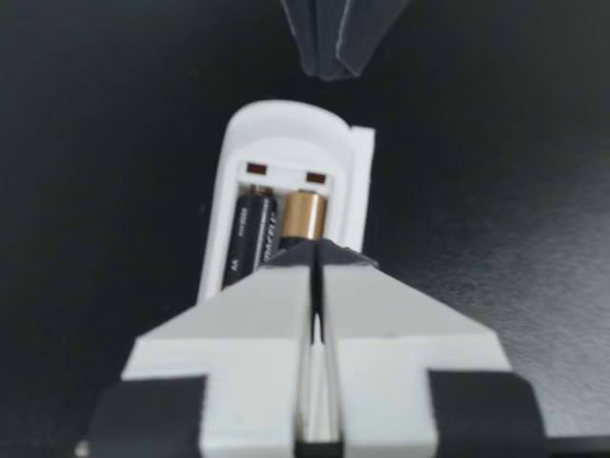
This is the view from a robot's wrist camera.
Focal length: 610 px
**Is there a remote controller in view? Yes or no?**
Yes

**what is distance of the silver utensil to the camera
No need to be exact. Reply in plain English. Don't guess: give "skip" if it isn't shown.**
skip

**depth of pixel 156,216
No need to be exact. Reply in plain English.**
The camera is 246 mm from pixel 156,216.

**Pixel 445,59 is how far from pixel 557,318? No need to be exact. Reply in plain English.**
I get 121 mm.

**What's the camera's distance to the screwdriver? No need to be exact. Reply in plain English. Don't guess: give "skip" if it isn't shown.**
skip

